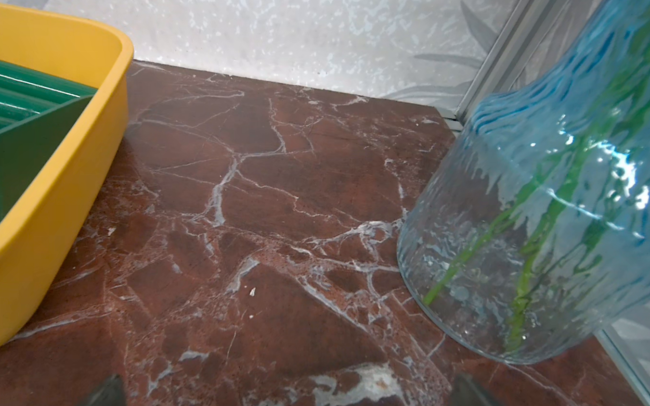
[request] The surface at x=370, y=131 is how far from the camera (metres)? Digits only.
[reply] 0.379
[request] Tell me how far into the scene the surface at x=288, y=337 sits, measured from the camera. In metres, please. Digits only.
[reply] 0.191
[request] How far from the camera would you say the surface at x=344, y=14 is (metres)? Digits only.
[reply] 0.409
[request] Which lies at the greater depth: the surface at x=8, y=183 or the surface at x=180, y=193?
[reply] surface at x=180, y=193
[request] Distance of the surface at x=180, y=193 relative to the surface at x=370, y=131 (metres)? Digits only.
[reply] 0.224
